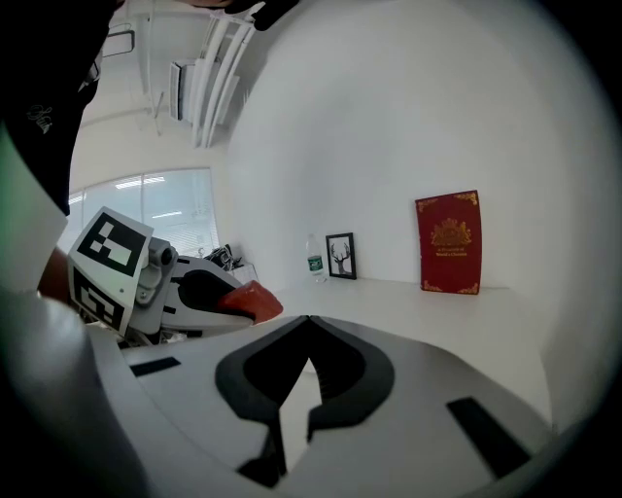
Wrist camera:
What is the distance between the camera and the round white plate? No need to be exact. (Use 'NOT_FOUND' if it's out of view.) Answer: NOT_FOUND
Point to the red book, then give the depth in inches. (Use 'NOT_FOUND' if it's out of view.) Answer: <448, 241>, 12in
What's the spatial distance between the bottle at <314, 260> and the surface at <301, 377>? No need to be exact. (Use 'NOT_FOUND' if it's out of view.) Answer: 18in
